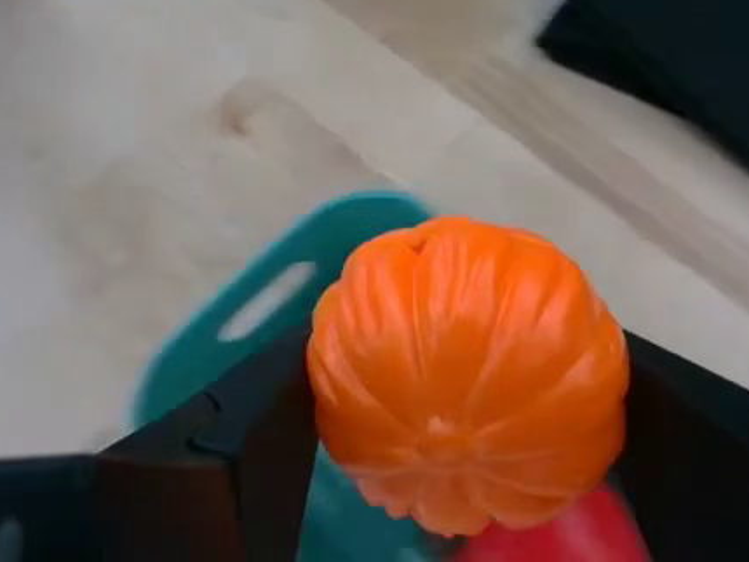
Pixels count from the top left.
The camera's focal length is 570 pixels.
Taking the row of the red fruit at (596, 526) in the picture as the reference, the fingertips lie above it.
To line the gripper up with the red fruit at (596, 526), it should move 3.3 centimeters right and 5.3 centimeters down.
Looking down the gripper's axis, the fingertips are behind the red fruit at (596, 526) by 0.8 centimeters.
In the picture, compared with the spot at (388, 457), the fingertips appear higher.
